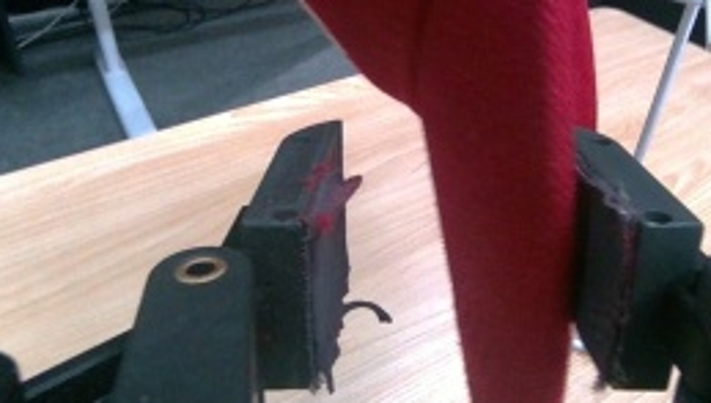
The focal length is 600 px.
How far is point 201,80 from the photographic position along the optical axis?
1691 millimetres

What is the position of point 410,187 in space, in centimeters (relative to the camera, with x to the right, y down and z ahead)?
(4.0, -1.0, 42.9)

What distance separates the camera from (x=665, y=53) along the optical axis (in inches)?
23.61

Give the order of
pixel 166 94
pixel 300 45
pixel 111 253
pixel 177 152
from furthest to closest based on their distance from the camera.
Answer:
pixel 300 45
pixel 166 94
pixel 177 152
pixel 111 253

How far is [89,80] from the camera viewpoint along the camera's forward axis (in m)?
1.69

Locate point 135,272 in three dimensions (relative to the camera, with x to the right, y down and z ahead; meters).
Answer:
(-0.130, 0.042, 0.366)

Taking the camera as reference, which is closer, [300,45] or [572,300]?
[572,300]

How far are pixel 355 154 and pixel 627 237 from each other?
386 millimetres

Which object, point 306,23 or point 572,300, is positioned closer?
point 572,300

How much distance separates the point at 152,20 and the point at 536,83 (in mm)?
2107

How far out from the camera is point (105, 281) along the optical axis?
14.23 inches

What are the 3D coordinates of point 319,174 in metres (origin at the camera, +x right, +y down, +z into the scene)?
(-0.005, -0.004, 0.089)

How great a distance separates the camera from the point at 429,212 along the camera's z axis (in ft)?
1.34

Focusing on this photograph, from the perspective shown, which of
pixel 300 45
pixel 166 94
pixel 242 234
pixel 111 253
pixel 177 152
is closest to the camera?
pixel 242 234

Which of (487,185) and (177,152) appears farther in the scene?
(177,152)

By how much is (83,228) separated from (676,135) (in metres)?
0.46

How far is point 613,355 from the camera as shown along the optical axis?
79 millimetres

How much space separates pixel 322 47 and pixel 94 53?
2.250 feet

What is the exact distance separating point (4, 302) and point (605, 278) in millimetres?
357

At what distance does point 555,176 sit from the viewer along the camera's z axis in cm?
7.9

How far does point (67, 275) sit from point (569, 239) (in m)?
0.34

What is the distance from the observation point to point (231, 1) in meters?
2.10

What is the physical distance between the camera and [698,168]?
0.45 m
